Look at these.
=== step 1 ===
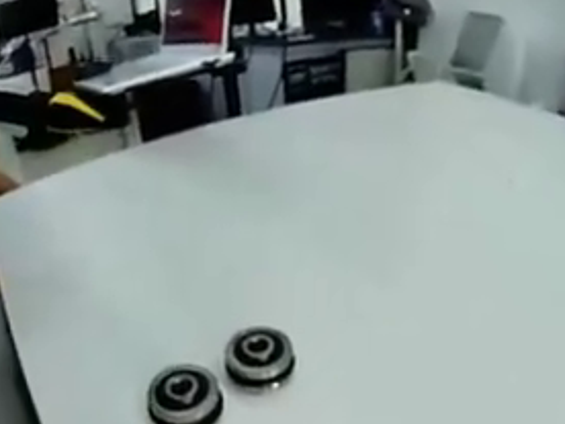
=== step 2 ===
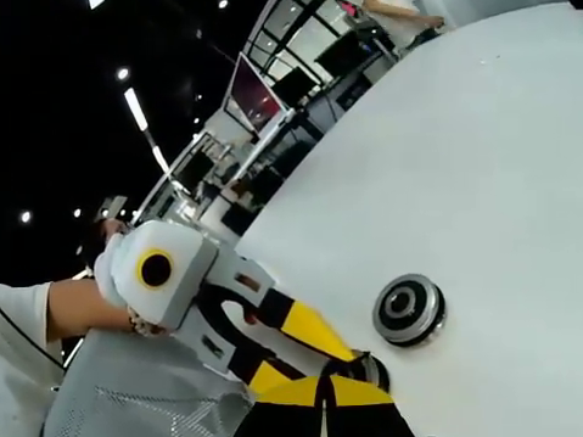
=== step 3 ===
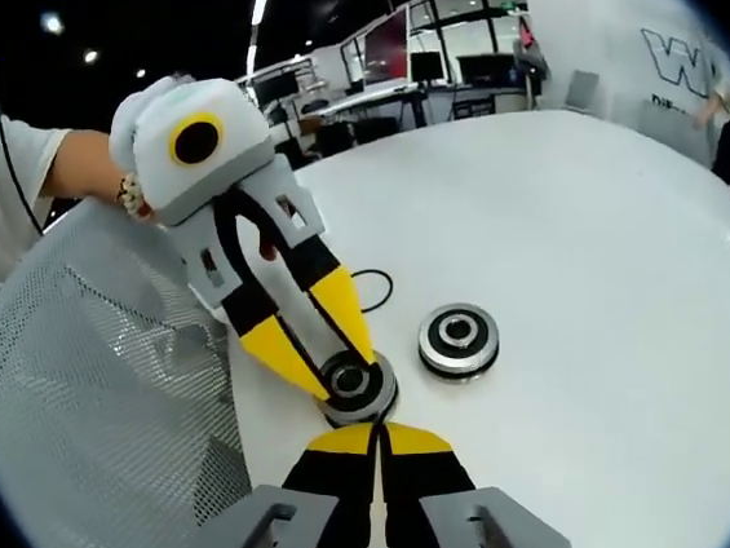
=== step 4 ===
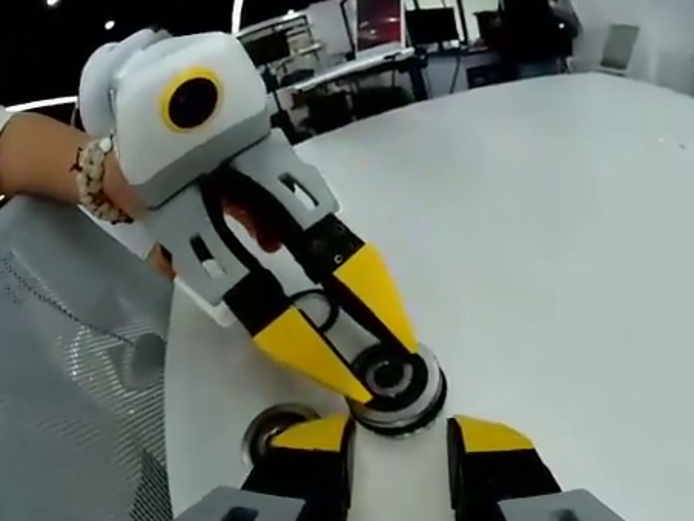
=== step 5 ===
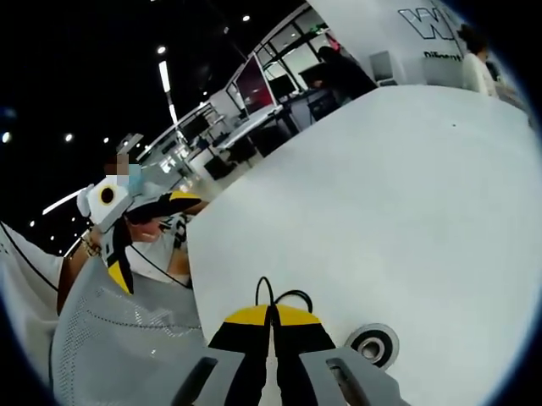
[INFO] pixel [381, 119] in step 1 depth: 71.7 centimeters
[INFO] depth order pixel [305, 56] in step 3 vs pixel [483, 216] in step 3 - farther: pixel [305, 56] in step 3
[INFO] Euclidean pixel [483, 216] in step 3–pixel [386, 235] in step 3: 8.8 centimeters
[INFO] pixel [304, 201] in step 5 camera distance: 26.9 centimeters
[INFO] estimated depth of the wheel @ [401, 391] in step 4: 11.6 centimeters
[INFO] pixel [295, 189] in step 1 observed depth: 48.0 centimeters
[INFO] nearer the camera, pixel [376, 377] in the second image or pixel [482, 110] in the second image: pixel [376, 377] in the second image
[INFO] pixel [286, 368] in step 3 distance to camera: 12.7 centimeters
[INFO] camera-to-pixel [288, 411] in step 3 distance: 13.6 centimeters
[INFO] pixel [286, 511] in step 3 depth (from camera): 4.7 centimeters
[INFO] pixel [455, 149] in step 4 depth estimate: 32.6 centimeters
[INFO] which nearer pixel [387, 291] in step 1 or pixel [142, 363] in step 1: pixel [142, 363] in step 1
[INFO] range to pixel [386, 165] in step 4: 34.2 centimeters
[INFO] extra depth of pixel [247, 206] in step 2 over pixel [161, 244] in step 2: 322.3 centimeters
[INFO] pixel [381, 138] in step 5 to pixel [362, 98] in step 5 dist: 46.4 centimeters
